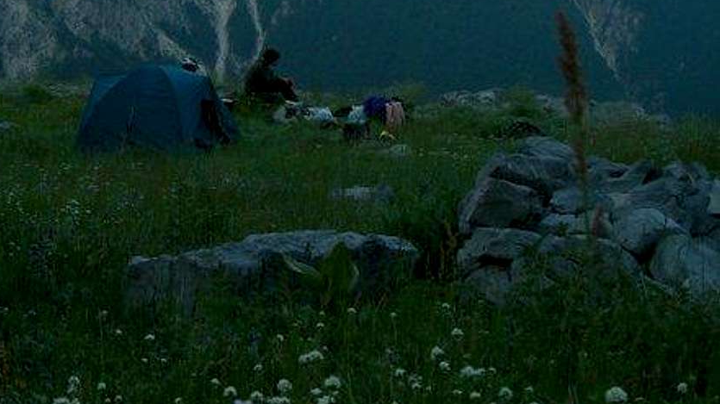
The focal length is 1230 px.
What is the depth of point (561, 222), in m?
11.516
